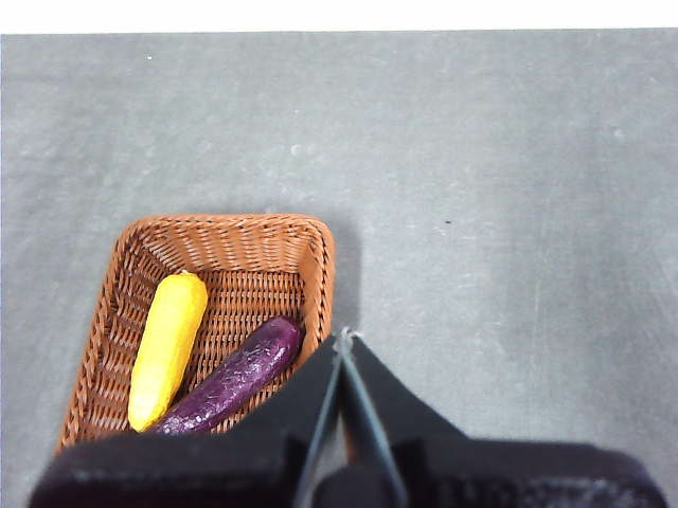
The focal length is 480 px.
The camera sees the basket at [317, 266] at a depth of 0.41 m.
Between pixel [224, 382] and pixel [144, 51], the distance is 0.46 m.
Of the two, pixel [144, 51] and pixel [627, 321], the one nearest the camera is pixel [627, 321].
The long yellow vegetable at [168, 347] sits 0.39 m from the camera.
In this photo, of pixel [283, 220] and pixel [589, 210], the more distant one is pixel [589, 210].
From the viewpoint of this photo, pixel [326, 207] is 0.50 m away.
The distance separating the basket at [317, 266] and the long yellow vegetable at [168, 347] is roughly 0.14 m.
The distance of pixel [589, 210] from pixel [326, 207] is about 0.27 m.
